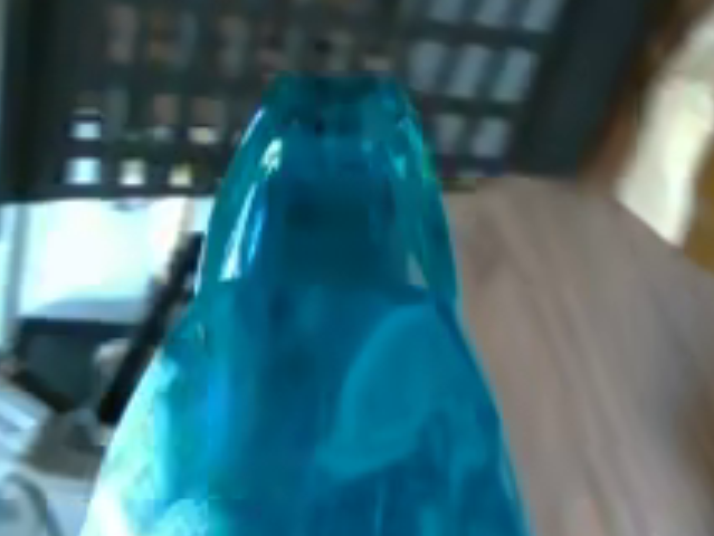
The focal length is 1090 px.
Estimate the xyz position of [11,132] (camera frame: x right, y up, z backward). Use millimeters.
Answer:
(-139, 54, -429)

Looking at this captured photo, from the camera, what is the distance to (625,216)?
19.45 inches

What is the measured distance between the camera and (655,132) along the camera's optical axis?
40.9 centimetres

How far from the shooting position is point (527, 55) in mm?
490

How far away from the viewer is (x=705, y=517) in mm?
423

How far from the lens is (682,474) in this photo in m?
0.439

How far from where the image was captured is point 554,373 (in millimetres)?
541

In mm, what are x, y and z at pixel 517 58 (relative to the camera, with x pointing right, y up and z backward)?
(71, 94, -489)

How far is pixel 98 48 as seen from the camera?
0.423 meters

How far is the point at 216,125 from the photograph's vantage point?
0.465 m

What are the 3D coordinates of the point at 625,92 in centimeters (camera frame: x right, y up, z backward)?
(12.2, 8.1, -50.3)

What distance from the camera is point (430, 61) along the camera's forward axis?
0.475m
